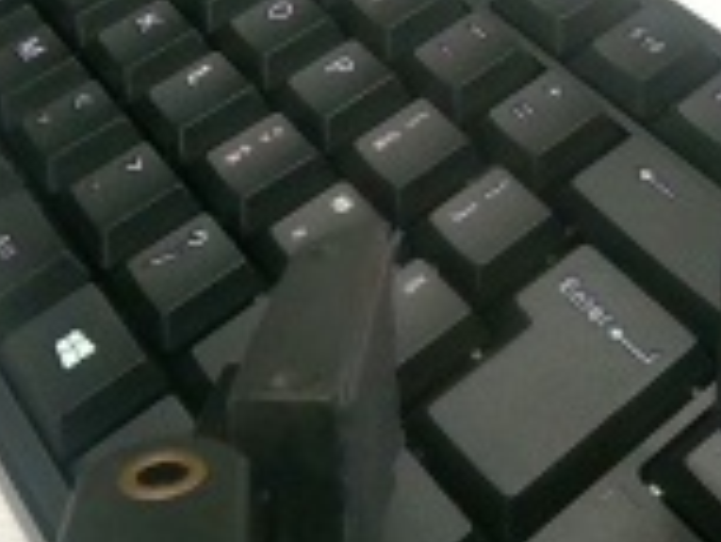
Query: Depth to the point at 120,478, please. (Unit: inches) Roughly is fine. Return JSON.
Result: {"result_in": 3}
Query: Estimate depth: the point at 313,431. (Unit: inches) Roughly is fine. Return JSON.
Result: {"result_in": 3}
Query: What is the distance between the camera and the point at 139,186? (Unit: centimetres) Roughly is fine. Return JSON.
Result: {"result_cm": 16}
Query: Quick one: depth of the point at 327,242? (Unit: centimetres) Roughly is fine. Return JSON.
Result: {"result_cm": 10}
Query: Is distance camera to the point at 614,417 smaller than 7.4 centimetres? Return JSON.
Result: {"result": false}
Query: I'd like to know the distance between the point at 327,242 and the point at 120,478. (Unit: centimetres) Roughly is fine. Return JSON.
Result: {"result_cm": 3}
